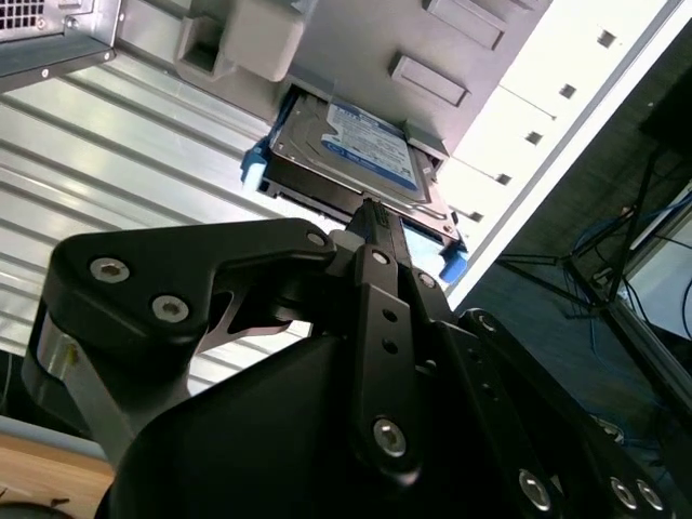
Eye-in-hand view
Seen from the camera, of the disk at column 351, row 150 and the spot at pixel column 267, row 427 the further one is the disk at column 351, row 150.
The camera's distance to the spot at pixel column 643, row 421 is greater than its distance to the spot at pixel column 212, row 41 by 57 inches.
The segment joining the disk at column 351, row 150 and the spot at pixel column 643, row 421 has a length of 81 inches.
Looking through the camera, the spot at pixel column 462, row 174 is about 14 inches away.
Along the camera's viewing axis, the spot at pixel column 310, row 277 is 5 inches out.
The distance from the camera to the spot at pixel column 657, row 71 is 41 inches.
